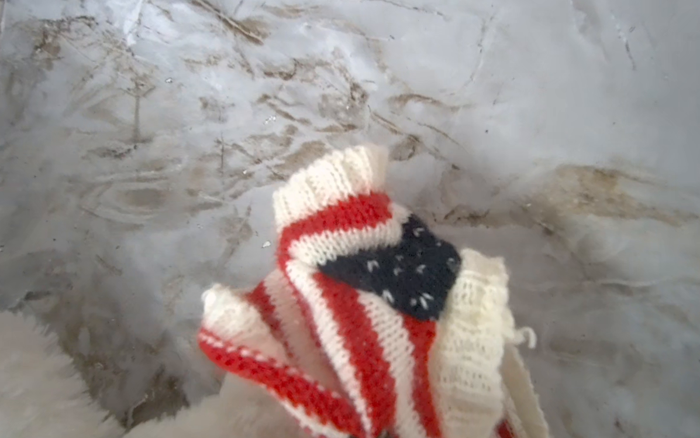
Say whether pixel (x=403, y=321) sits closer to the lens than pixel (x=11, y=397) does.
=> yes
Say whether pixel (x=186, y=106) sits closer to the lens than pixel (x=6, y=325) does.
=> no
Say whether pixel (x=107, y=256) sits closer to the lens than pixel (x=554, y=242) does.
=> no
